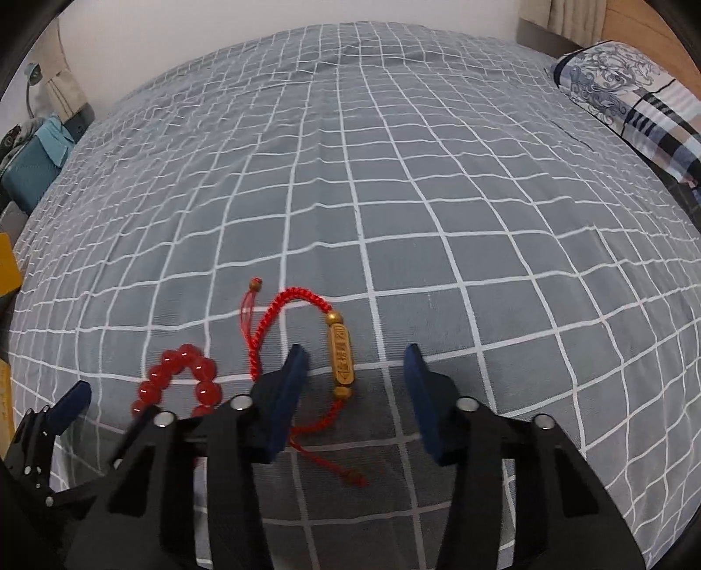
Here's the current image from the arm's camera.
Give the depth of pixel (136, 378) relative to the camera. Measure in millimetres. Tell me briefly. It's about 116 mm away.
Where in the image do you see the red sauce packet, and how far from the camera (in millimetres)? I can't spot any red sauce packet.
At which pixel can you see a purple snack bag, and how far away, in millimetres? I can't tell, because I don't see any purple snack bag.
